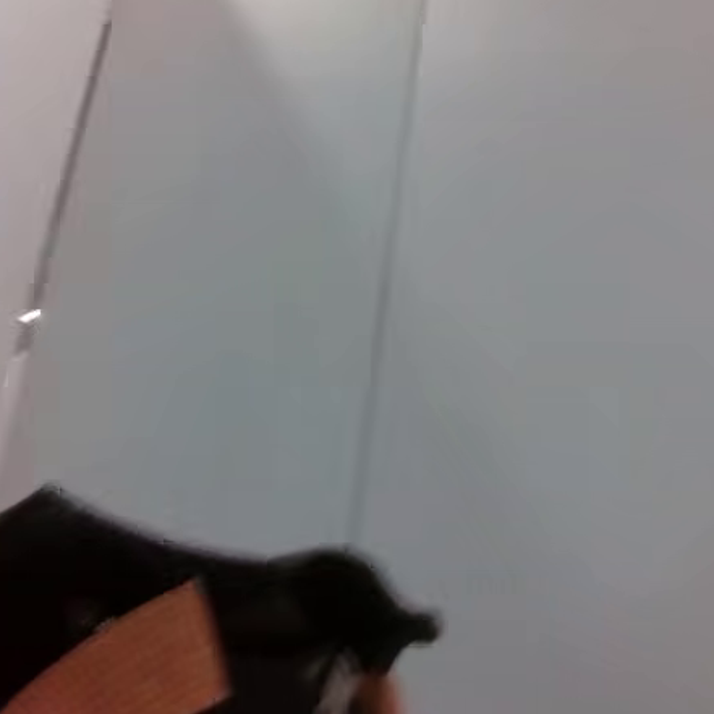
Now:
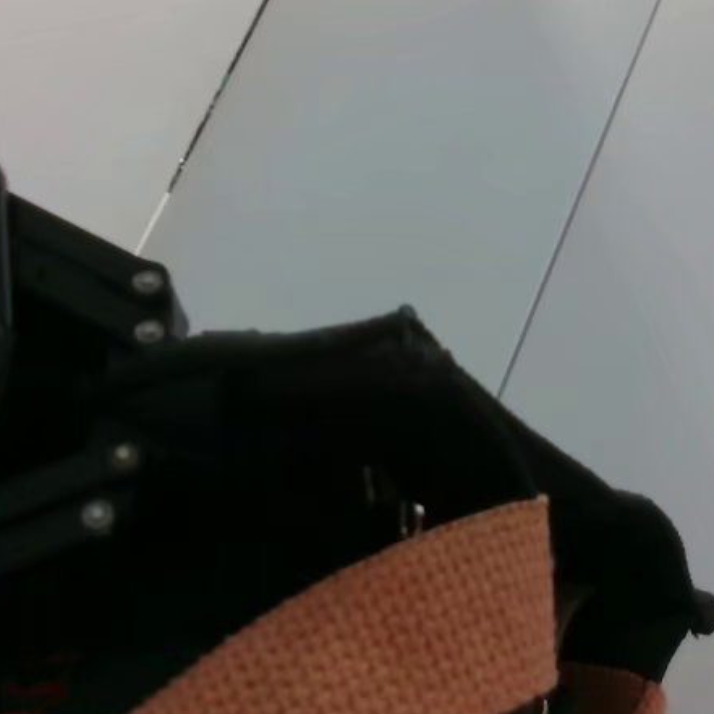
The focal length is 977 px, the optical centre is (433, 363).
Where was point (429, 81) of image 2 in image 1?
[218, 244]
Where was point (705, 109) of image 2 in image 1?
[451, 229]
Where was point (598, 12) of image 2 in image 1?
[348, 159]
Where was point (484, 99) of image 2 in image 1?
[269, 251]
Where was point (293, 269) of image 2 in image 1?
[128, 442]
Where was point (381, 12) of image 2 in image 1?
[161, 190]
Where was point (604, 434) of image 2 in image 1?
[430, 531]
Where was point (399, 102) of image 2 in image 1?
[194, 268]
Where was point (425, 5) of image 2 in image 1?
[199, 177]
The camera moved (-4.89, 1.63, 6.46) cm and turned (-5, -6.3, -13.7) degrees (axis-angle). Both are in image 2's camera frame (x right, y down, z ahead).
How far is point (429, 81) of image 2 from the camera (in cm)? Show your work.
In image 1: (218, 244)
Lens distortion: small
Corrected for the turn = (218, 244) rotated by (5, 6.3, 13.7) degrees = (369, 125)
Disparity in x = 369 - 429 = -60 px
Pixels from centre = 369 - 433 = -64 px
Depth = (focal length × move right - pixels from centre × move ahead) / disparity = (977 × (-4.89) - (-64) × 6.46) / (-60) = (-4777.53 - (-413.44)) / (-60) = -4364.09 / (-60) = 72.7 cm
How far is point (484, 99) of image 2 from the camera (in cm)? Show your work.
In image 1: (269, 251)
Lens distortion: small
Corrected for the turn = (269, 251) rotated by (5, 6.3, 13.7) degrees = (417, 143)
Disparity in x = 417 - 484 = -67 px
Pixels from centre = 417 - 433 = -16 px
Depth = (focal length × move right - pixels from centre × move ahead) / disparity = (977 × (-4.89) - (-16) × 6.46) / (-67) = (-4777.53 - (-103.36)) / (-67) = -4674.17 / (-67) = 69.8 cm
